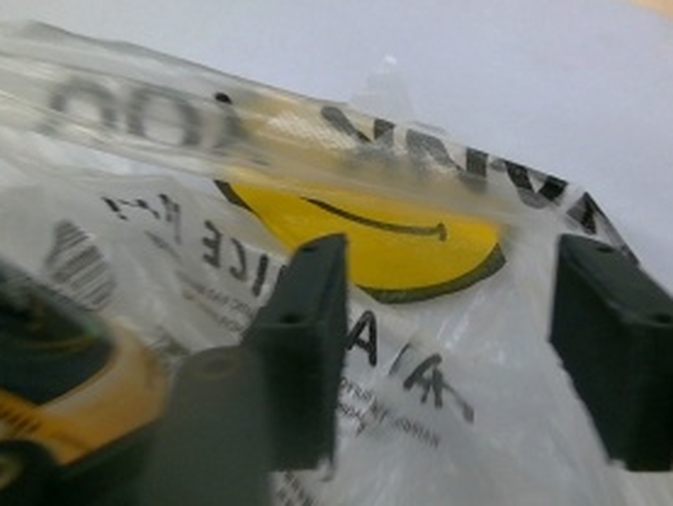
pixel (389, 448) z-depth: 15.9 centimetres.
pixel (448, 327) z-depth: 17.6 centimetres.
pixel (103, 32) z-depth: 33.9 centimetres.
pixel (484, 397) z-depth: 16.2 centimetres.
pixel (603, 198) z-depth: 19.3 centimetres.
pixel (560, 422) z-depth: 15.4 centimetres.
